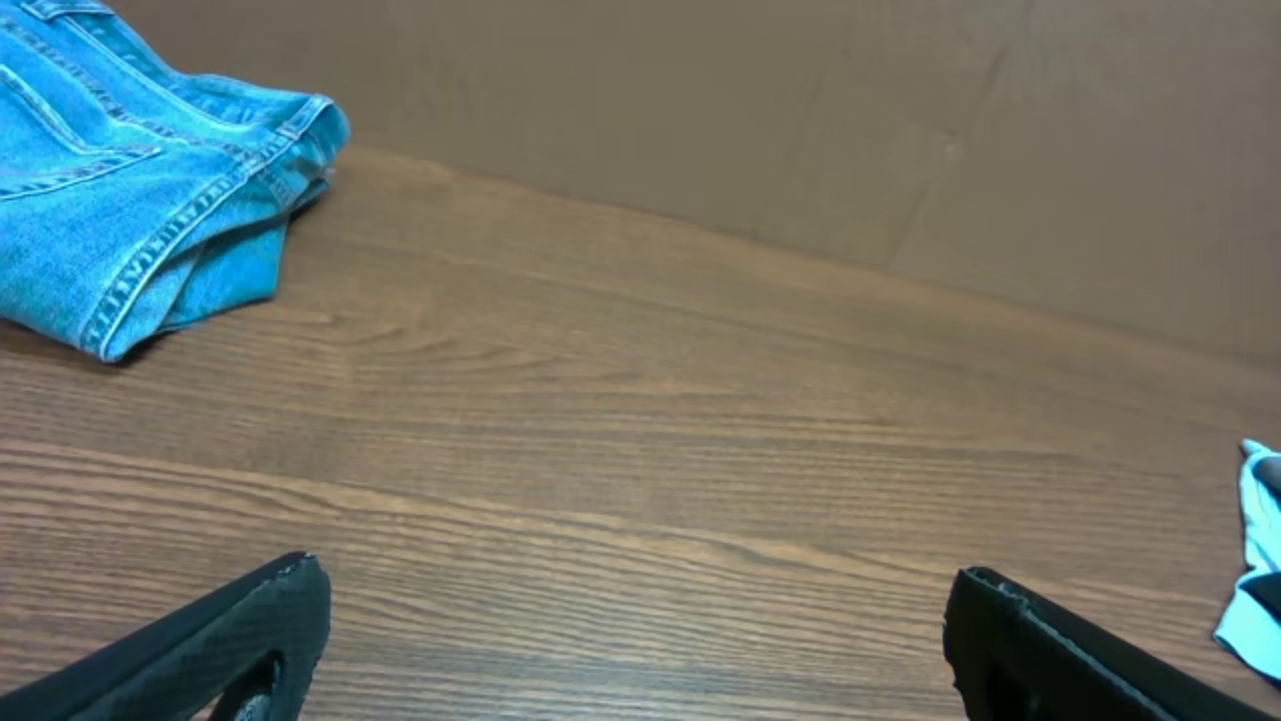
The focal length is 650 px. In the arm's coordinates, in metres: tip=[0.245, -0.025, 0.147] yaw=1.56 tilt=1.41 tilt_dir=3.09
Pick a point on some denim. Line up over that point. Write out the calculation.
Denim: pixel (167, 163)
Where the gripper would land: below the image
Gap right in the image ≈ -0.234 m
Gap up in the image ≈ 0.280 m
Image right, in the arm's axes = (cos(yaw), sin(yaw)) = (cos(1.56), sin(1.56)) = (0.011, 1.000)
Image up, in the arm's axes = (-sin(yaw), cos(yaw)) = (-1.000, 0.011)
Move = gap right × image right + gap up × image up = -0.234 × (0.011, 1.000) + 0.280 × (-1.000, 0.011) = (-0.283, -0.231) m
Target = tip + move = (0.245, -0.025) + (-0.283, -0.231) = (-0.038, -0.256) m
Distance to move = √((-0.283)² + (-0.231)²) = 0.365 m
Already lined up (within 0.02 m)? 0.365 ≥ 0.02, so no
